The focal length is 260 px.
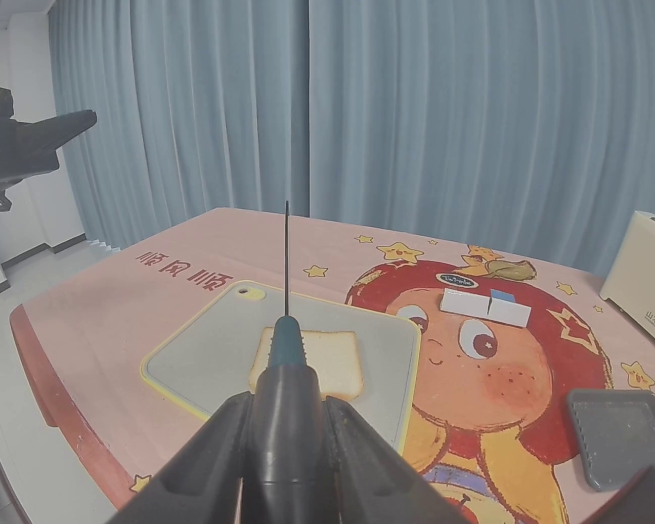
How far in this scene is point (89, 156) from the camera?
1701mm

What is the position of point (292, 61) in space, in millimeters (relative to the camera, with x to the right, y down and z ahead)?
(-113, -776, 862)

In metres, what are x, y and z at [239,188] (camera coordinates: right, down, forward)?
(-0.439, -0.376, 1.261)

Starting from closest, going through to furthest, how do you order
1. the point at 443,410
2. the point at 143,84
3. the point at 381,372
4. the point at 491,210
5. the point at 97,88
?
1. the point at 443,410
2. the point at 381,372
3. the point at 491,210
4. the point at 143,84
5. the point at 97,88

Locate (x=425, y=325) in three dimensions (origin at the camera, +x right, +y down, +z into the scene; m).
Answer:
(0.115, 0.074, 0.297)

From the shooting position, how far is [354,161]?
39.29 inches

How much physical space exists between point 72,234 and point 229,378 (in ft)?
11.896

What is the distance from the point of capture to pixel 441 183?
91.4 centimetres

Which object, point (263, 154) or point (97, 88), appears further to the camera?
point (97, 88)

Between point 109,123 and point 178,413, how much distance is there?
2.276m

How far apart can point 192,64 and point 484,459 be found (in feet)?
5.290

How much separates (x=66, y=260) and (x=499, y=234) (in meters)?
3.592

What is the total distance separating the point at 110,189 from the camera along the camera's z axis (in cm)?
175.2

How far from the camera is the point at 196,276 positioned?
0.375m

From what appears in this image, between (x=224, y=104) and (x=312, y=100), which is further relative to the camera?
(x=224, y=104)

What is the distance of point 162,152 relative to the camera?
1.356 metres

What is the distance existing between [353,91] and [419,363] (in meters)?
0.970

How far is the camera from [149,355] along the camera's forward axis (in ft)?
0.748

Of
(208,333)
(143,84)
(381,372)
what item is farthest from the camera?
(143,84)

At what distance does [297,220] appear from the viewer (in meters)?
0.599

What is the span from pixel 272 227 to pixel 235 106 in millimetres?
884

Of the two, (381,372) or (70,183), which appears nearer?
(381,372)

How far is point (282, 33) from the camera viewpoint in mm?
820
